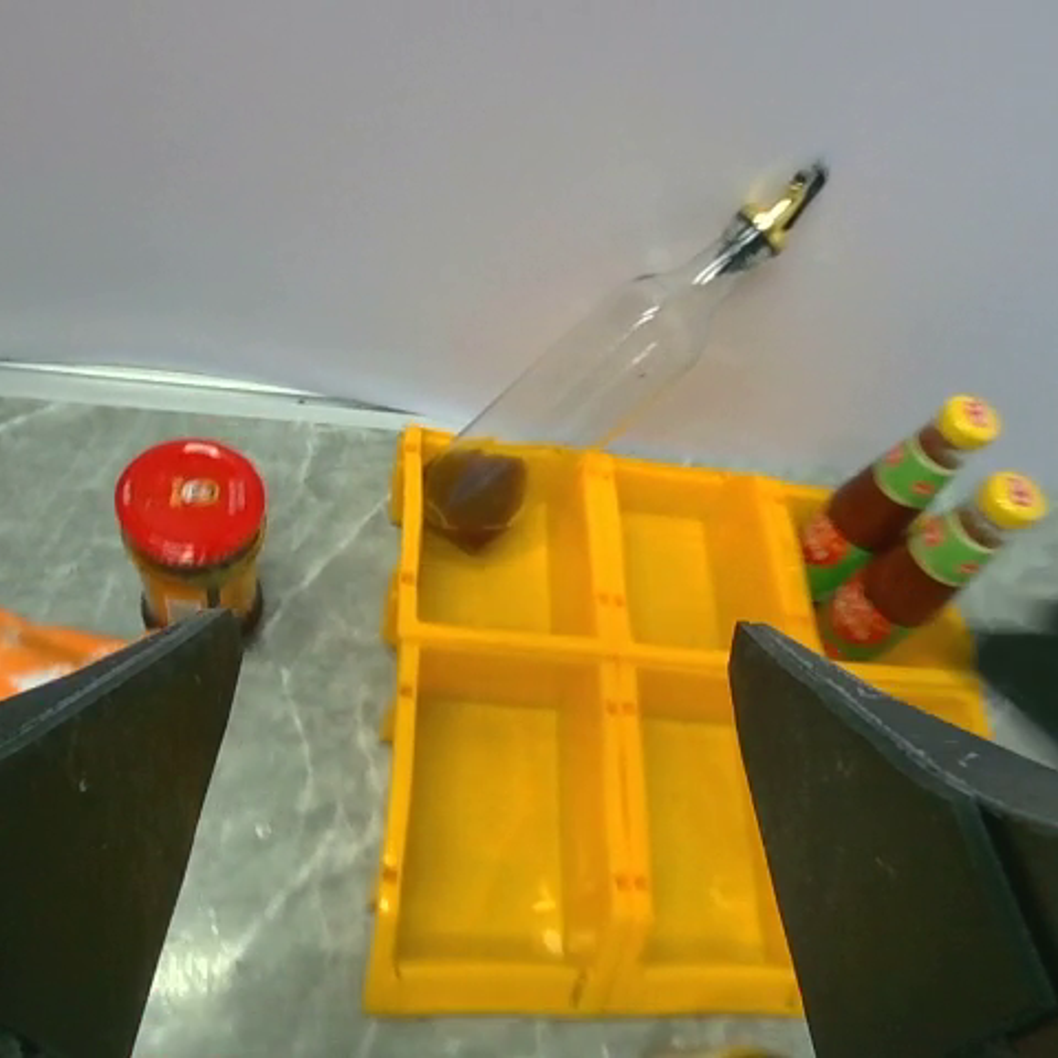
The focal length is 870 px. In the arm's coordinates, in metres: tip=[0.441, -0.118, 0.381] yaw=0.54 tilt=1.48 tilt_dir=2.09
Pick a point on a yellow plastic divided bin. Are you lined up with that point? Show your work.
Yellow plastic divided bin: pixel (576, 871)
Spot straight below the gripper: (310, 949)
Gap right in the image ≈ 0.132 m
Gap up in the image ≈ 0.041 m
Image right, in the arm's axes = (cos(yaw), sin(yaw)) = (cos(0.54), sin(0.54)) = (0.858, 0.514)
Image up, in the arm's axes = (-sin(yaw), cos(yaw)) = (-0.514, 0.858)
Move = gap right × image right + gap up × image up = 0.132 × (0.858, 0.514) + 0.041 × (-0.514, 0.858) = (0.092, 0.103) m
Target = tip + move = (0.441, -0.118) + (0.092, 0.103) = (0.533, -0.015) m
Length of the move = √(0.092² + 0.103²) = 0.138 m
Lined up (within 0.02 m)? 0.138 ≥ 0.02, so no
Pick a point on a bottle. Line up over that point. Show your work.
Bottle: pixel (880, 501)
Spot straight below the gripper: (310, 949)
Gap right in the image ≈ 0.297 m
Gap up in the image ≈ 0.248 m
Image right, in the arm's axes = (cos(yaw), sin(yaw)) = (cos(0.54), sin(0.54)) = (0.858, 0.514)
Image up, in the arm's axes = (-sin(yaw), cos(yaw)) = (-0.514, 0.858)
Move = gap right × image right + gap up × image up = 0.297 × (0.858, 0.514) + 0.248 × (-0.514, 0.858) = (0.127, 0.365) m
Target = tip + move = (0.441, -0.118) + (0.127, 0.365) = (0.568, 0.247) m
Length of the move = √(0.127² + 0.365²) = 0.386 m
Lined up already (within 0.02 m)? 0.386 ≥ 0.02, so no
